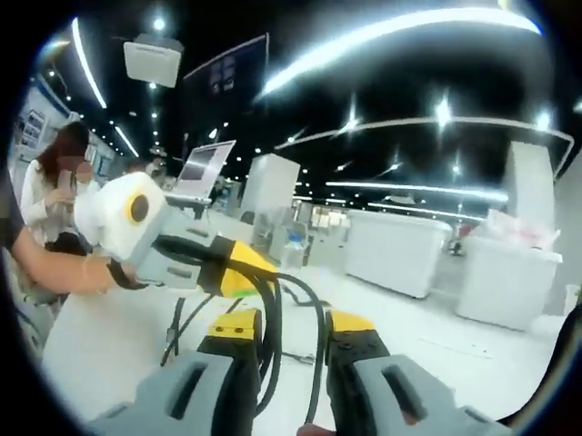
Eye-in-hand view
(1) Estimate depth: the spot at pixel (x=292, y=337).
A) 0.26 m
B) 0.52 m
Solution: A
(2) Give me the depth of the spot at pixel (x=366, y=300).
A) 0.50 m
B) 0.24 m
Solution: A
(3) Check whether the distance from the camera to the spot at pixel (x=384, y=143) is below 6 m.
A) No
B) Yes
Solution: B
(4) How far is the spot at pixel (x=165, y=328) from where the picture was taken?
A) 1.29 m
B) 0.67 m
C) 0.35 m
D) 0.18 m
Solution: D
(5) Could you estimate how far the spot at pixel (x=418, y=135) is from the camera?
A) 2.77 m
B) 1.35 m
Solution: A
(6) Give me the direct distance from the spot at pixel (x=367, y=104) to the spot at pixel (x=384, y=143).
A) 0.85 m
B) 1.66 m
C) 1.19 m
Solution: C
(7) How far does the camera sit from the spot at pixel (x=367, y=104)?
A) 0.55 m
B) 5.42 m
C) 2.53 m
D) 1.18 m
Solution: C
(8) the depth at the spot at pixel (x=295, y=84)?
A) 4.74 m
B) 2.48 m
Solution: B
